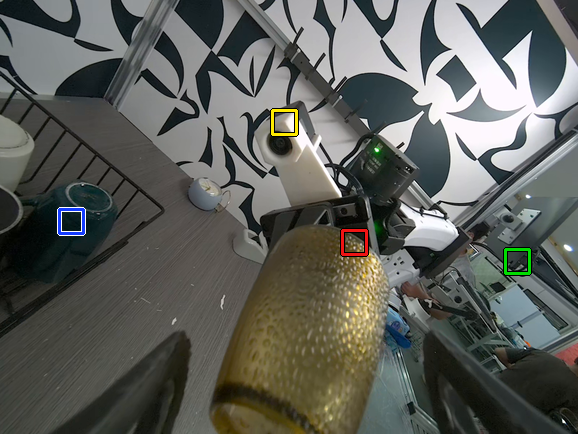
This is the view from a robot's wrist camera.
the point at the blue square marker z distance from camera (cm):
29.5
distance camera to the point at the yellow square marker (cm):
17.4
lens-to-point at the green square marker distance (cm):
57.5
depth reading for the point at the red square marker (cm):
12.0
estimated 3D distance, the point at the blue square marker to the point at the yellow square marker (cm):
28.3
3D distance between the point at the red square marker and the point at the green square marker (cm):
71.4
